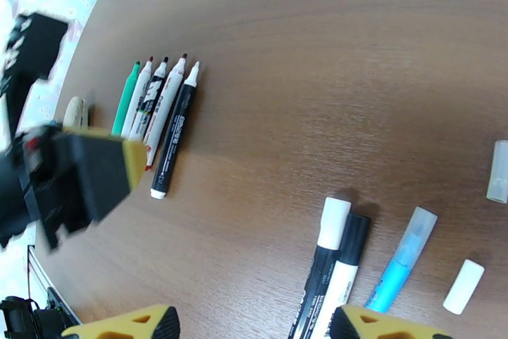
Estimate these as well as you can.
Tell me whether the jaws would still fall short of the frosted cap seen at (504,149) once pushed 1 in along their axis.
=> yes
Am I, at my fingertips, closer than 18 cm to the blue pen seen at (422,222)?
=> yes
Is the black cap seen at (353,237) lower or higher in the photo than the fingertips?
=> The black cap seen at (353,237) is higher in the photo.
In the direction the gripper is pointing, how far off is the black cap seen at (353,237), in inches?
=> It's 3.0 in.
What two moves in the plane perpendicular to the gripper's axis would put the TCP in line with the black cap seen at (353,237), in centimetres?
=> The sideways and vertical offset from the gripper's axis to the black cap seen at (353,237) is 5.4 cm right and 3.2 cm down.
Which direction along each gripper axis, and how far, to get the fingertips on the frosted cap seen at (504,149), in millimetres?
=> The gripper should go 144 mm right, 35 mm up and 63 mm forward.
